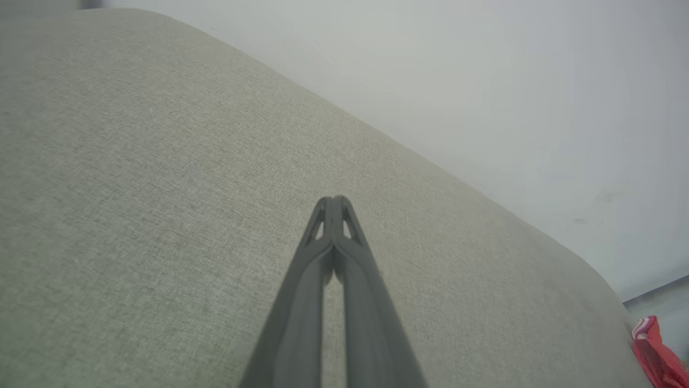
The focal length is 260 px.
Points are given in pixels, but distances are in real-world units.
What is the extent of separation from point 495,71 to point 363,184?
1.545 feet

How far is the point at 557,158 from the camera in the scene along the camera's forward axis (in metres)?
0.653

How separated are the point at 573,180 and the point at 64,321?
3.080 ft

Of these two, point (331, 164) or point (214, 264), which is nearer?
point (214, 264)

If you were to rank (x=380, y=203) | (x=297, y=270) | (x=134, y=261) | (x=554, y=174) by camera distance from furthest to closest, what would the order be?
(x=554, y=174) → (x=380, y=203) → (x=134, y=261) → (x=297, y=270)

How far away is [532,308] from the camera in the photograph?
12.11 inches

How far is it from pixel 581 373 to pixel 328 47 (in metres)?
0.683

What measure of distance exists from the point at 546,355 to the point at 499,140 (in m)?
0.515

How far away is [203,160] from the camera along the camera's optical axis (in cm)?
21.9

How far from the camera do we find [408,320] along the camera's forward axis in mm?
214

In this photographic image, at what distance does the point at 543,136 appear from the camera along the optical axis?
2.061 feet

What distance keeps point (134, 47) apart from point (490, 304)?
0.485 m

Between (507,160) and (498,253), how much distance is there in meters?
0.421

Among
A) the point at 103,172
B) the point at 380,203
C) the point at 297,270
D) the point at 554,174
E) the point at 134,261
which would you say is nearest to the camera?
the point at 297,270

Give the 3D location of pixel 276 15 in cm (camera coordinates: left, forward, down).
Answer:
(14.7, 56.9, -37.5)

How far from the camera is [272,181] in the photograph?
241mm

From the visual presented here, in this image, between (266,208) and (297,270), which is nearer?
(297,270)

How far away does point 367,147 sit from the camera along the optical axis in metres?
0.380

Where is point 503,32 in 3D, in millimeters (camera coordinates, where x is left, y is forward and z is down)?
(-324, 520, -311)

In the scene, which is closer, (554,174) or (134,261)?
(134,261)

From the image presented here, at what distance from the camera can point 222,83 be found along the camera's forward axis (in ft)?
1.039

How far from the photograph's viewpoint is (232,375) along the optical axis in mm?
141

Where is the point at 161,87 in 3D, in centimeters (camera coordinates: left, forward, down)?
(18.3, 25.8, -9.8)
